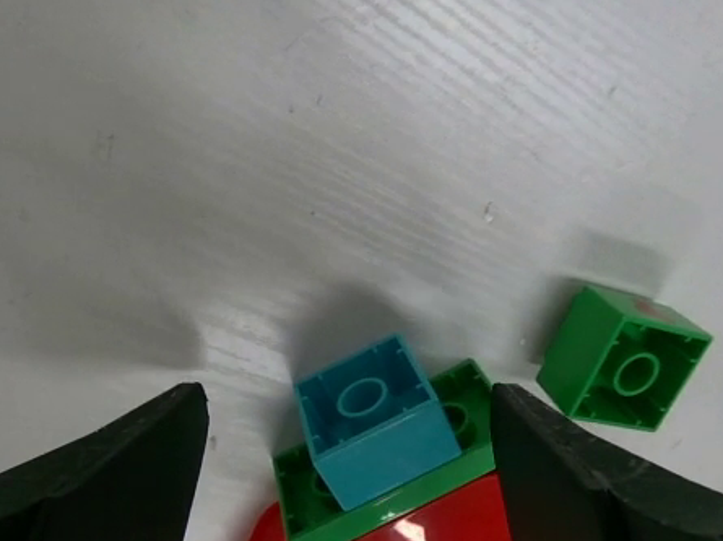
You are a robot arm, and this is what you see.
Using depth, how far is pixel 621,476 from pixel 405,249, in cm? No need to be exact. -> ~8 cm
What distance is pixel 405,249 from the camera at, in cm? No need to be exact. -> ~16 cm
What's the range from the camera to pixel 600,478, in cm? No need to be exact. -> ~8 cm
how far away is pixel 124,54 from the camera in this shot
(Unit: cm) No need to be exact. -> ~13 cm
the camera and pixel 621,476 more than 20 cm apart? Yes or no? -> no
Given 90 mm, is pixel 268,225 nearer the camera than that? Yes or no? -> no
